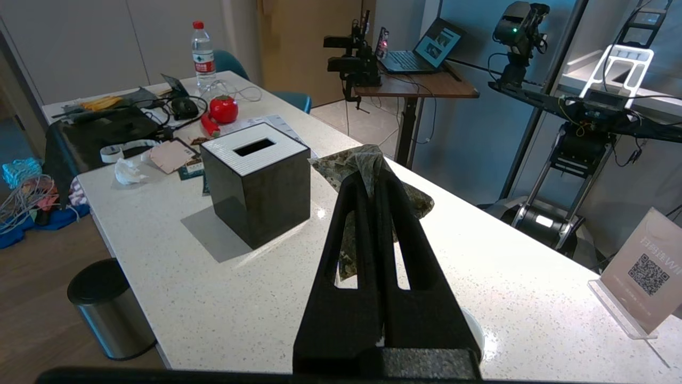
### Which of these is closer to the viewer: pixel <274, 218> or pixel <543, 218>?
pixel <274, 218>

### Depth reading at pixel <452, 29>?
about 4.9 feet

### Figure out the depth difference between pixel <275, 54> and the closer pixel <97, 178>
about 6.4 feet

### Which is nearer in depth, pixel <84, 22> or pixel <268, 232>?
pixel <268, 232>

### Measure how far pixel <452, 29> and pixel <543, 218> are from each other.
about 2.9 feet

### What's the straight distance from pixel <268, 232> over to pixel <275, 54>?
about 8.0 feet

